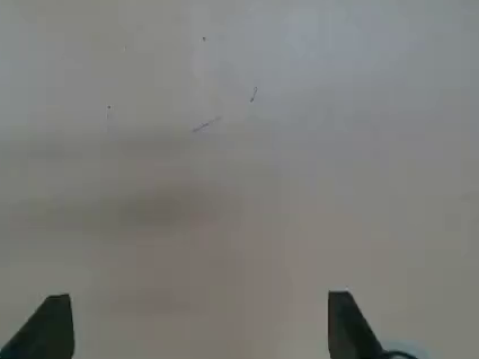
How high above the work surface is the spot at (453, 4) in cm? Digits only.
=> 0.0
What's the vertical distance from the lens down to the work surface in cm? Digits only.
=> 58.4
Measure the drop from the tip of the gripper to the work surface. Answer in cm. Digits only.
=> 43.7
